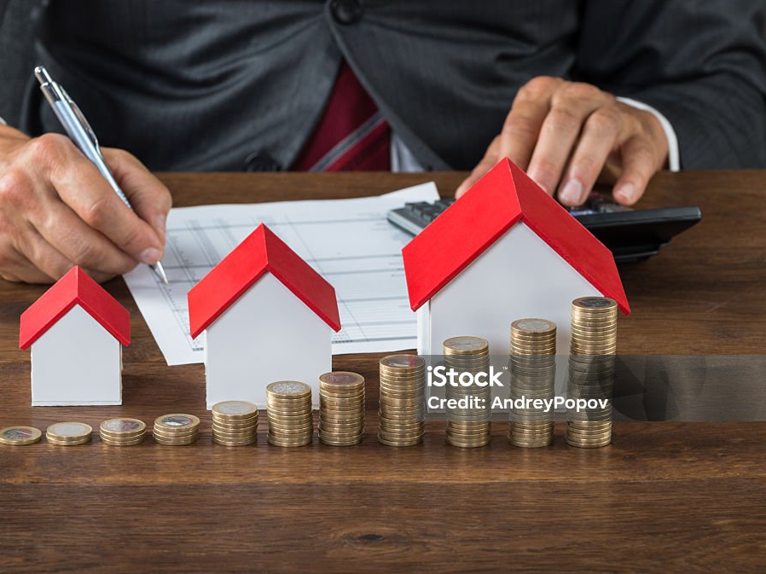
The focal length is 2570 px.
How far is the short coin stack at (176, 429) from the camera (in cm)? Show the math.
Edge pixels: (152, 429), (199, 429)
True size: about 2.4 cm
Apparent size = 199 - 152 = 47 px
Distance from the camera = focal length * true size / apparent size = 2570 * 2.4 / 47 = 131.2 cm
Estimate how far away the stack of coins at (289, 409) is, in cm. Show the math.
Edge pixels: (289, 380), (289, 448)
True size: about 3.5 cm
Apparent size = 448 - 380 = 68 px
Distance from the camera = focal length * true size / apparent size = 2570 * 3.5 / 68 = 132.3 cm
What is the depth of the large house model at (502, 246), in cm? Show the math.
Edge pixels: (402, 260), (615, 260)
True size: about 11.2 cm
Apparent size = 615 - 402 = 213 px
Distance from the camera = focal length * true size / apparent size = 2570 * 11.2 / 213 = 135.1 cm
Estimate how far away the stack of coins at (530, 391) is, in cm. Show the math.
Edge pixels: (533, 318), (530, 448)
True size: about 6.7 cm
Apparent size = sqrt((533 - 530)^2 + (448 - 318)^2) = 130 px
Distance from the camera = focal length * true size / apparent size = 2570 * 6.7 / 130 = 132.5 cm
